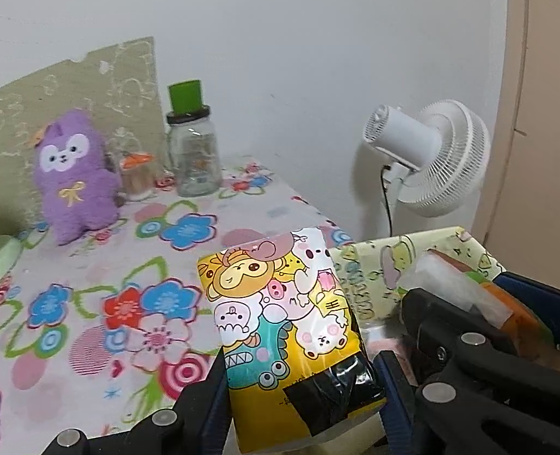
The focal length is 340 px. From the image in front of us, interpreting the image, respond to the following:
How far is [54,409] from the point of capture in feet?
0.727

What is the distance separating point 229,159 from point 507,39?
3.152 ft

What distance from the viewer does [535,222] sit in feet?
2.915

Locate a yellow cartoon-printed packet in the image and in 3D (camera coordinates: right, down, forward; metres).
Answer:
(285, 324), at (0.002, 0.031, 0.103)

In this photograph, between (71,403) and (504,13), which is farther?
(504,13)

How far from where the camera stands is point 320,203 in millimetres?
849

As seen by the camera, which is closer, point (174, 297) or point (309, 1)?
point (174, 297)

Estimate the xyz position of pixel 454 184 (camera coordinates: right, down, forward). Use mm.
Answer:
(343, -94, 600)

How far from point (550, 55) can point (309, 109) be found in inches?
30.77

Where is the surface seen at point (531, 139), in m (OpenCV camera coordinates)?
(0.794, -0.314, 0.828)

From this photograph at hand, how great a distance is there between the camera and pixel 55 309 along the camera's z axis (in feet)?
1.100

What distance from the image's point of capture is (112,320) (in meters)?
0.315

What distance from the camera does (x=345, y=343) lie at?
103 mm

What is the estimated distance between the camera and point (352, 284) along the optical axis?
0.742ft

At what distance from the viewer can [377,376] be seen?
9.5cm

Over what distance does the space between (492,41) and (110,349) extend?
1.251 metres

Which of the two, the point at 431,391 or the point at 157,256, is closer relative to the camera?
the point at 431,391

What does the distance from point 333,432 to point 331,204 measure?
31.29 inches
